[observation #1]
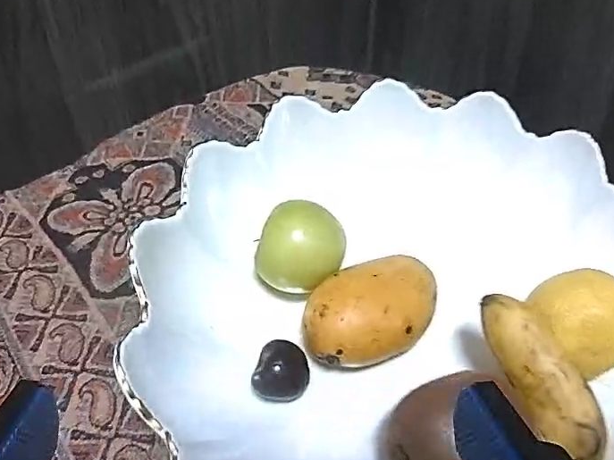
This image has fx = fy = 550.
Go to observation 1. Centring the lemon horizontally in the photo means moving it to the left.
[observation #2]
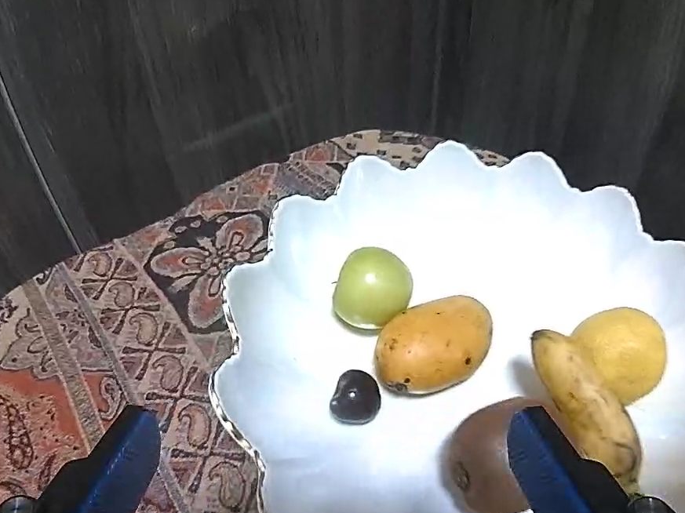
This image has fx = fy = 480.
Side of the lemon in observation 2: right.
